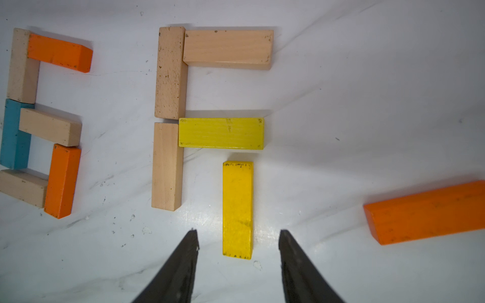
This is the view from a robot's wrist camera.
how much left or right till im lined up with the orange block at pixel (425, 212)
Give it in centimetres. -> Close to 15.0 centimetres right.
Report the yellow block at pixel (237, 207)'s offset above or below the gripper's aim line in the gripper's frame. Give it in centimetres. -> The gripper should go 3.9 centimetres down.
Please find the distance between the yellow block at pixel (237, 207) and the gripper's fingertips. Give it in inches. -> approx 2.9 inches
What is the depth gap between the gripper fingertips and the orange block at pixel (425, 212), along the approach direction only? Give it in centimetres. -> Estimated 3.7 centimetres.
